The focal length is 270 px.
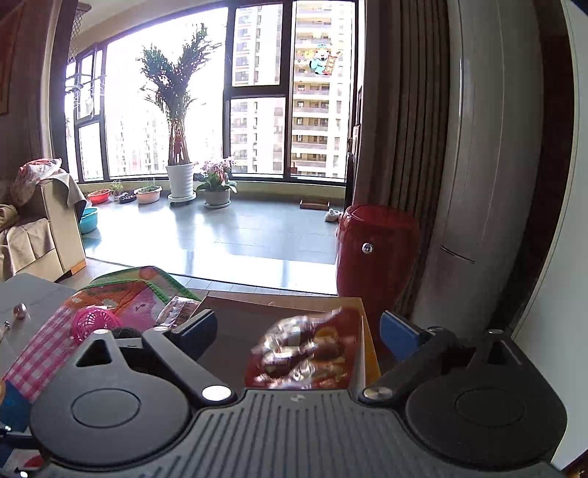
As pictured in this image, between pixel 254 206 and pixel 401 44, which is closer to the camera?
pixel 401 44

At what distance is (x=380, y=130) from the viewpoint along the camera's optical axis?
0.914m

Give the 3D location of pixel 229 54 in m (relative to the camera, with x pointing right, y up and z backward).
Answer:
(-0.732, 2.076, -2.348)

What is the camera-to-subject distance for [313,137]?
2.726 m

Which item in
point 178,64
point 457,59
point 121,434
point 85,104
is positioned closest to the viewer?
point 121,434

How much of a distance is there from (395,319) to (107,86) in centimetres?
422.2

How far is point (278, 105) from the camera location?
8.537 ft

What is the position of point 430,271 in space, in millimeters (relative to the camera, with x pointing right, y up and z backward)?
(490, -88, -924)

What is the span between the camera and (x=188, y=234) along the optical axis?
207.0 cm

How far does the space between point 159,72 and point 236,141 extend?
1.244 m

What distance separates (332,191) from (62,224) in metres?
2.437

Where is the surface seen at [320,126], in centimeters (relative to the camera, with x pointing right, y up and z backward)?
(23.8, 125.9, -266.6)

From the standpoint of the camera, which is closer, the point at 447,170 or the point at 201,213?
the point at 447,170

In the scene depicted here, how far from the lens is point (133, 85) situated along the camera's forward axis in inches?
100.11

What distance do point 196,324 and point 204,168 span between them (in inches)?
114.73

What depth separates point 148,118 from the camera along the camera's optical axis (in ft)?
8.958

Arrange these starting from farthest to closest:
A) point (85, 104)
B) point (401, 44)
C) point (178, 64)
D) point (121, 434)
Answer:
point (85, 104) → point (178, 64) → point (401, 44) → point (121, 434)

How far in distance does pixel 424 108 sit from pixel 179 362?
3.440ft

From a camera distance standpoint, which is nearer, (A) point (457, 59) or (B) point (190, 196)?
(A) point (457, 59)

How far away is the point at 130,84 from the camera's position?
99.78 inches

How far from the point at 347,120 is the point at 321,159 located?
1.677 feet

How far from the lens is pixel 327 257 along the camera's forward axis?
182.4 centimetres

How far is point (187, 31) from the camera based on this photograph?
219.4cm
